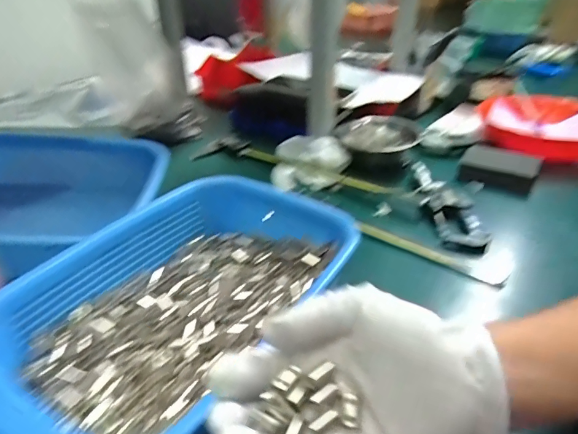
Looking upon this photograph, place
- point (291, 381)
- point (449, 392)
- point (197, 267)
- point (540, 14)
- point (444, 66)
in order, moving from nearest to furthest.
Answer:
point (449, 392) < point (291, 381) < point (197, 267) < point (444, 66) < point (540, 14)

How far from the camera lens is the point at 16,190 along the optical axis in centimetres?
57.6

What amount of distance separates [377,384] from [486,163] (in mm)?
577

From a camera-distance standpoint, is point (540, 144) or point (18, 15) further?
point (18, 15)

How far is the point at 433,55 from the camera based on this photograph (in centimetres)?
93.6

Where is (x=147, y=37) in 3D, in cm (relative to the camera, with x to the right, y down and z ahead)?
(-23.4, -29.6, 70.2)

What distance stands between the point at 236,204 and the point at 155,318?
157 mm

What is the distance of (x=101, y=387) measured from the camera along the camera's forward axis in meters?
0.291

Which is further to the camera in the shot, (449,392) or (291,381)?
(291,381)

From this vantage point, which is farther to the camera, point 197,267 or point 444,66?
point 444,66

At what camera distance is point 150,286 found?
16.14 inches

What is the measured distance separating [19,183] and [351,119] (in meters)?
0.504

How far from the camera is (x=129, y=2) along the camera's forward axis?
0.655 m

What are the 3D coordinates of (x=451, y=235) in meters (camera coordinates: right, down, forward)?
(0.189, 0.021, 0.495)

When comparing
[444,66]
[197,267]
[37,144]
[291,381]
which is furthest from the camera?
[444,66]

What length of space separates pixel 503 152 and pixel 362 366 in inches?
23.10

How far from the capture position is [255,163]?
69.4 cm

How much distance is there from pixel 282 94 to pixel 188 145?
20.9cm

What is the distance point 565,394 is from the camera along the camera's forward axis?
0.217 m

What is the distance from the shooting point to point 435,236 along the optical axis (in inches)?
19.89

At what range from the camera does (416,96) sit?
871 millimetres

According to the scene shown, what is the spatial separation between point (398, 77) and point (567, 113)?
332 millimetres

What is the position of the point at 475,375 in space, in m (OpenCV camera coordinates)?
(0.087, 0.074, 0.197)
